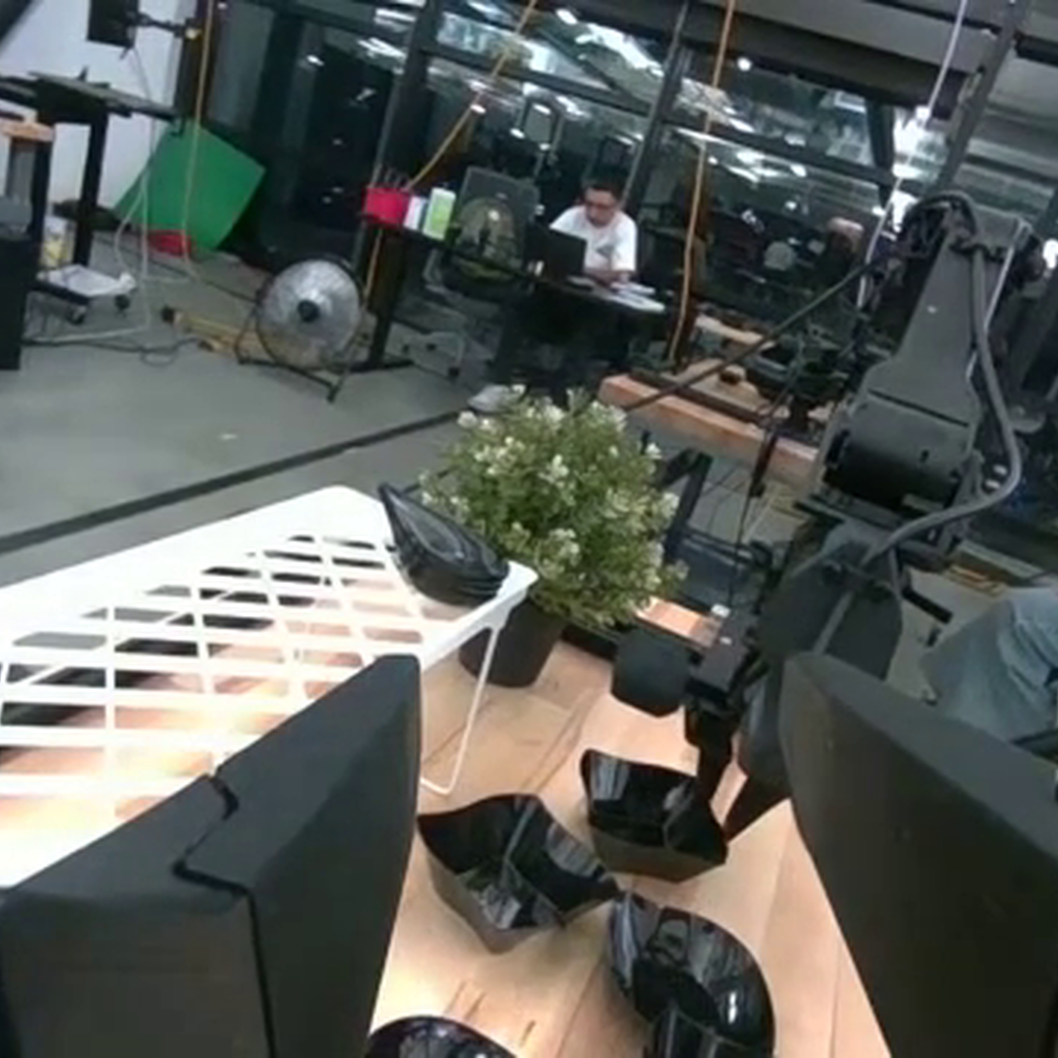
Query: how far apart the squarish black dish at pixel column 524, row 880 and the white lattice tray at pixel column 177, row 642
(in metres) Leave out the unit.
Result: 0.223
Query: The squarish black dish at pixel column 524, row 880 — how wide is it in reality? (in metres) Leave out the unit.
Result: 0.078
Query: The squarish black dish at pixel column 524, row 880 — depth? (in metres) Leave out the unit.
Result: 0.494
